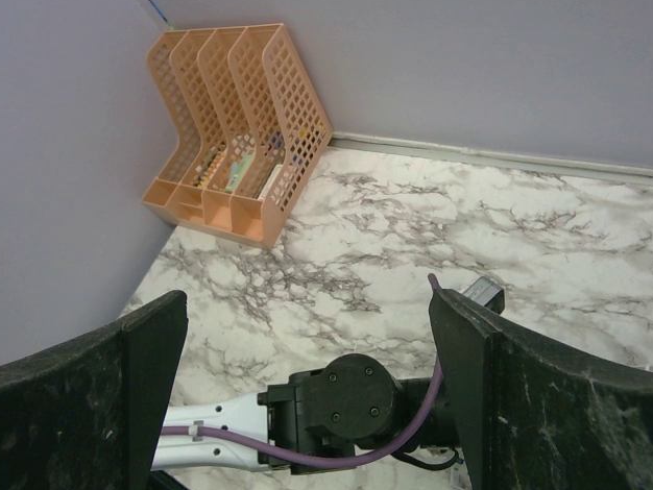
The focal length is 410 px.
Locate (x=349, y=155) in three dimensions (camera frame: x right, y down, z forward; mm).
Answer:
(51, -192, 887)

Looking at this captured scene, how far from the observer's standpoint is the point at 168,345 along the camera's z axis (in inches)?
5.11

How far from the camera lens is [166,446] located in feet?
1.142

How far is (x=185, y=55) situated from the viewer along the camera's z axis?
0.833m

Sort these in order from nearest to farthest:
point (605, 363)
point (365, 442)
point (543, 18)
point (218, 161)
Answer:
point (605, 363) → point (365, 442) → point (543, 18) → point (218, 161)

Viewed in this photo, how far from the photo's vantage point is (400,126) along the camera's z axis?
2.704 ft

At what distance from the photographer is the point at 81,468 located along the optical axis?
83mm

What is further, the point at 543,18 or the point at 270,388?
the point at 543,18

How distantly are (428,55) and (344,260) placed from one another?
0.371 meters

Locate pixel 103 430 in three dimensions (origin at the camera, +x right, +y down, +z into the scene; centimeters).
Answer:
(-5.0, 4.2, 9.2)

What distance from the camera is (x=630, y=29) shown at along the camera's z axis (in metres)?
0.491

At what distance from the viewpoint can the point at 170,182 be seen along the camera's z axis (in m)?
0.908

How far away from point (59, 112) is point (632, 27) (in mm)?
896

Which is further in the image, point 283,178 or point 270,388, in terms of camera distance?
point 283,178

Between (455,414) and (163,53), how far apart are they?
970 mm

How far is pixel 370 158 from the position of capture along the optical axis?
0.861 metres

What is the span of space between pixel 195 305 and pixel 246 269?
0.419ft

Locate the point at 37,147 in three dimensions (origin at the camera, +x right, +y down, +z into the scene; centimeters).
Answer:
(-51.8, -17.5, 72.7)

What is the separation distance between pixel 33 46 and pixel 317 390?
77.0 cm

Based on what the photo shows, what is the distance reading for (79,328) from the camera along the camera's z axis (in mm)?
865

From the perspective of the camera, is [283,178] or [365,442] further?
[283,178]

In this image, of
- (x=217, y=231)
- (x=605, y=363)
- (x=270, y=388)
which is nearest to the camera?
(x=605, y=363)

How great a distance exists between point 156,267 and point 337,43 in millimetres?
607
